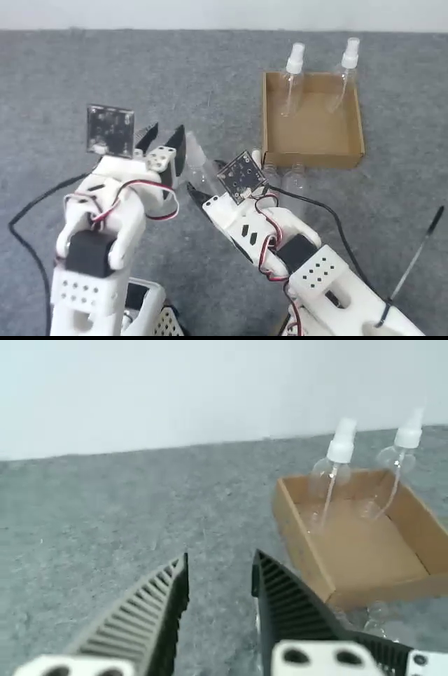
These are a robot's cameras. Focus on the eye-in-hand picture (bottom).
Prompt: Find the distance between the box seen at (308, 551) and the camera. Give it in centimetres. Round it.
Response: around 32 centimetres

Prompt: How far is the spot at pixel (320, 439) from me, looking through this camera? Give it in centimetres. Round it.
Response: around 54 centimetres

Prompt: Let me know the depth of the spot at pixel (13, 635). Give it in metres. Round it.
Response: around 0.29 metres

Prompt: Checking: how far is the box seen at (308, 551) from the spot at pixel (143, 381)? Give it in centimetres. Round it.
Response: around 30 centimetres

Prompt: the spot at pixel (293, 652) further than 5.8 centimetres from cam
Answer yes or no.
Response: yes

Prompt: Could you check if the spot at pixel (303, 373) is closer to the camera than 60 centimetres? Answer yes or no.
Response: yes

